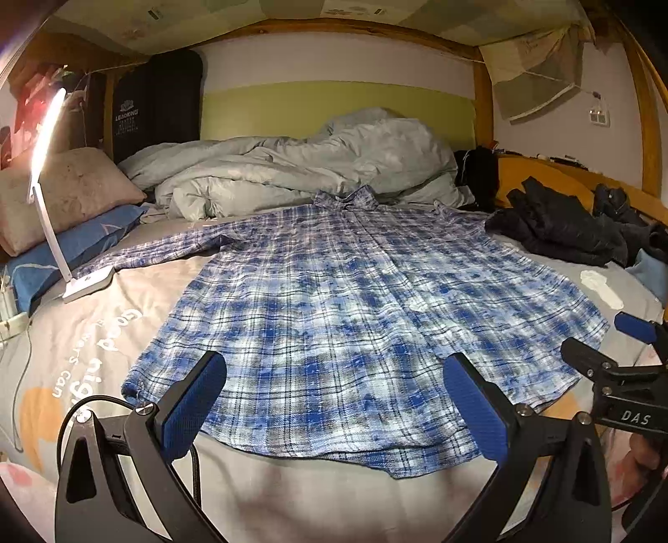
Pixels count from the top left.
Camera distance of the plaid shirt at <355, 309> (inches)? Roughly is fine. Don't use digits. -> Twelve inches
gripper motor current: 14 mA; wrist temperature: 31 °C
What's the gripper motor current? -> The gripper motor current is 14 mA.
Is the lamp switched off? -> No, it's lit.
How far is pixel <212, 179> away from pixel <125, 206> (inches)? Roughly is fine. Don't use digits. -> Sixteen inches
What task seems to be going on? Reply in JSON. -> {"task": "spreading out or folding a plaid shirt on a bed"}
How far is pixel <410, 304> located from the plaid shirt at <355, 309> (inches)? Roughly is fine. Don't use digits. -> Three inches
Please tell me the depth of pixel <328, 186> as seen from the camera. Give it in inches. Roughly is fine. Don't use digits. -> Thirty-one inches
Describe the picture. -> A blue and white plaid shirt is spread out on a bed, with black grippers in front, a lit lamp on the left, a rumpled grey quilt behind and dark clothing on the right.
